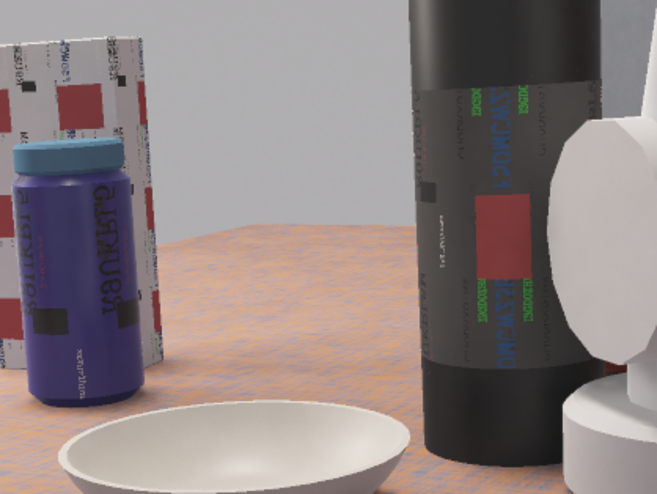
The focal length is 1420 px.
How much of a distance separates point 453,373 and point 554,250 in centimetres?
6.9

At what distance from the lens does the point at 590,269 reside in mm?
514

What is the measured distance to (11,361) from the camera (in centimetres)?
80.9

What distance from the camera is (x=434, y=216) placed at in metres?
0.573

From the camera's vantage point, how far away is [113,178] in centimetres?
70.0

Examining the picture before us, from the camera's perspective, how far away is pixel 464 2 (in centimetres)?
55.0

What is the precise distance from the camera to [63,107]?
2.543ft

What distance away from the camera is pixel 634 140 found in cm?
47.9

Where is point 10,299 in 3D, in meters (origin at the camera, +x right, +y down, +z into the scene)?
(-0.183, 0.030, 0.804)

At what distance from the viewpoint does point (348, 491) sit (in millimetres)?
466

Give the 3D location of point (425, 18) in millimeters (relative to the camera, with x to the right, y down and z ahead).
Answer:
(38, -89, 565)

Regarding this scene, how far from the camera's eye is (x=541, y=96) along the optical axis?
0.551 metres

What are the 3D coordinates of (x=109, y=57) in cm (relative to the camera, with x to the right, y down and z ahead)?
(-11.8, -10.2, 76.1)
